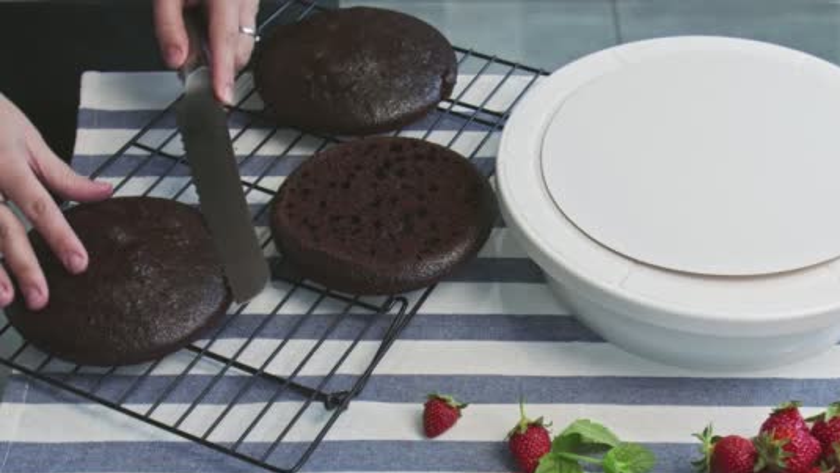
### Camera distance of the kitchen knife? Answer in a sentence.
In this image, the depth of the kitchen knife is roughly 1165 millimeters.

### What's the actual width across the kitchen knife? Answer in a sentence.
The kitchen knife has a width of 28 millimeters.

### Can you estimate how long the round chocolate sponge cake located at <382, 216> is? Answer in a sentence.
Physically, the round chocolate sponge cake located at <382, 216> is about 156 millimeters in length.

